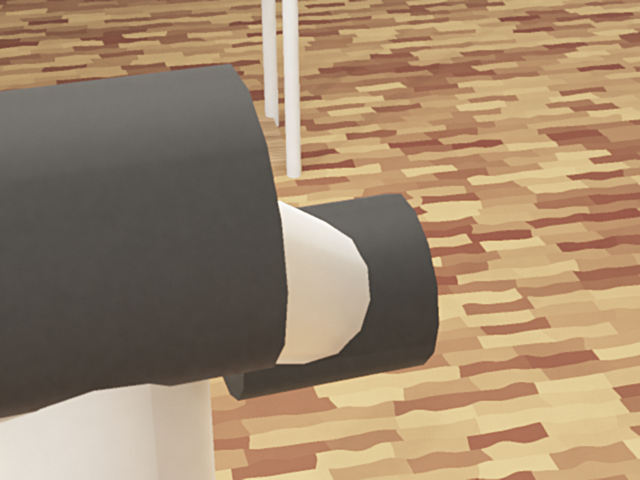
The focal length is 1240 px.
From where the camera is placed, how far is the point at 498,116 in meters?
1.756

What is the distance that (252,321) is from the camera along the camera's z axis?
33.5 cm

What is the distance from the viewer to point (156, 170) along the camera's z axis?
1.051 ft

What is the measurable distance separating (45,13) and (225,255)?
6.419 ft

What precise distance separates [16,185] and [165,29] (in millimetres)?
1831

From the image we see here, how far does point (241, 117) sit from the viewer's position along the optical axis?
333 millimetres

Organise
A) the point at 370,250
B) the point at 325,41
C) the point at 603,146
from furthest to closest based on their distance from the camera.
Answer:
1. the point at 325,41
2. the point at 603,146
3. the point at 370,250

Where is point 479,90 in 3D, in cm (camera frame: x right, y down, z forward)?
(23.8, -22.3, 184.3)

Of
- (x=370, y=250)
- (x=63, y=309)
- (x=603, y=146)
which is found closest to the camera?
(x=63, y=309)

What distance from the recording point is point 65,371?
12.83 inches

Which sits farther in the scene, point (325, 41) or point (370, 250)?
point (325, 41)

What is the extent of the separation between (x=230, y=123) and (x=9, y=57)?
5.719 feet

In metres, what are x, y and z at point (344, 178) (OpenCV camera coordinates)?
(0.031, -0.079, 1.584)

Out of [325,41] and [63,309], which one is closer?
[63,309]

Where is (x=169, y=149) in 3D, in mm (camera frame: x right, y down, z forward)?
(-39, -24, 324)

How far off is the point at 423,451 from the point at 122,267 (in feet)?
2.667

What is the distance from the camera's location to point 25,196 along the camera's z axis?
1.021 ft

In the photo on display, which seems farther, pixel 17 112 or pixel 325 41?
pixel 325 41

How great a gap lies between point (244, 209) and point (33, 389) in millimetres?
73

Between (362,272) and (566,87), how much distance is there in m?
1.340

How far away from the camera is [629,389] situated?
3.855 feet

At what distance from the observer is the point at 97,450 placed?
35.1cm

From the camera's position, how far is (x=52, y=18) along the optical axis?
7.079 feet
